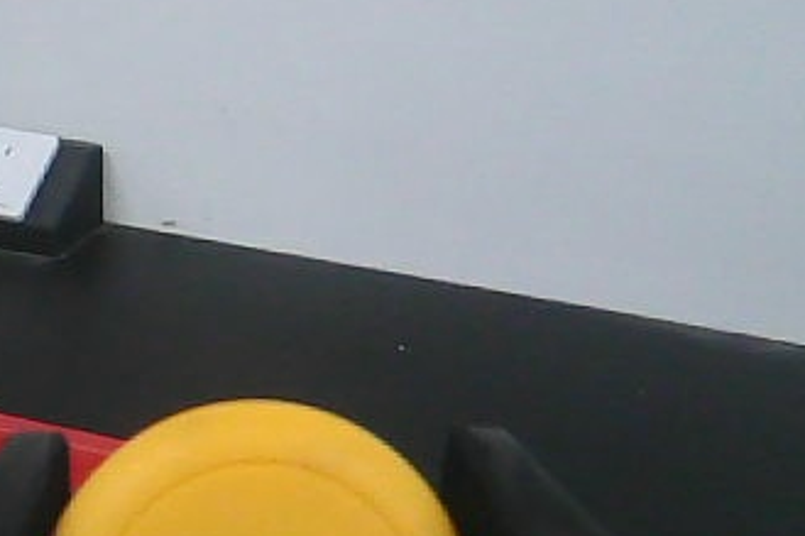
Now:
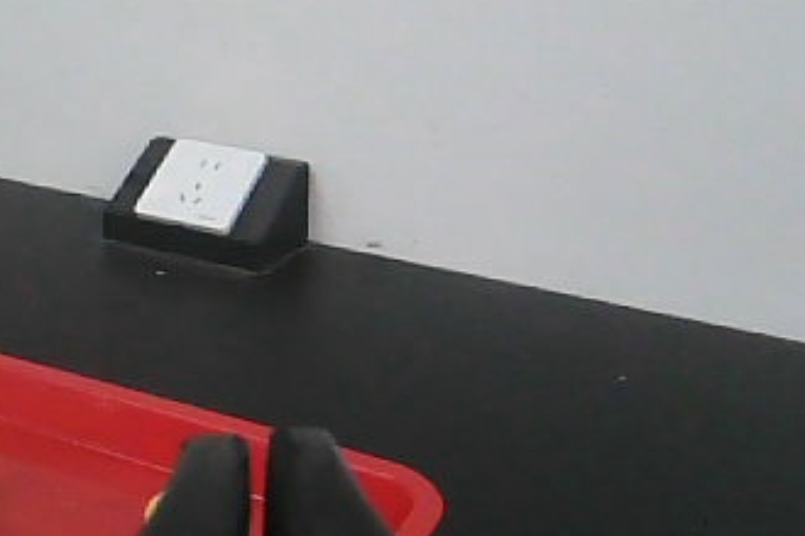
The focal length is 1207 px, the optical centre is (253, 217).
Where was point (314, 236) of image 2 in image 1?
[110, 217]
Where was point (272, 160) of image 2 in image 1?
[65, 143]
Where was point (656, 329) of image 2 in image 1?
[433, 296]
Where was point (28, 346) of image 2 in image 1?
out of view
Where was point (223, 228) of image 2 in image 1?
[17, 215]
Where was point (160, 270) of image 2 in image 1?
out of view
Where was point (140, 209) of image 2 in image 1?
out of view
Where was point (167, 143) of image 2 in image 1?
out of view
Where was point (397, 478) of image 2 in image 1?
hidden
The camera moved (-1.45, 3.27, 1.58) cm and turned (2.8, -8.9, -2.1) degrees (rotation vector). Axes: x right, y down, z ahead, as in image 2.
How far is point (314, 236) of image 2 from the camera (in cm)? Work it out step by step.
In image 1: (110, 217)
Lens distortion: small
Corrected for the turn = (110, 217) rotated by (-2.8, 8.9, 2.1) degrees = (297, 274)
Parallax in y = 274 - 236 = 38 px
Pixels from centre = 274 - 217 = 57 px
Depth = (focal length * move down - pixels from centre * move ahead) / parallax = (1207 * 3.27 - 57 * 1.58) / 38 = (3946.89 - 90.06) / 38 = 3856.83 / 38 = 101.5 cm
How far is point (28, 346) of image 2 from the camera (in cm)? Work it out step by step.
In image 1: out of view, so can't triangulate
Depth: about 79.8 cm
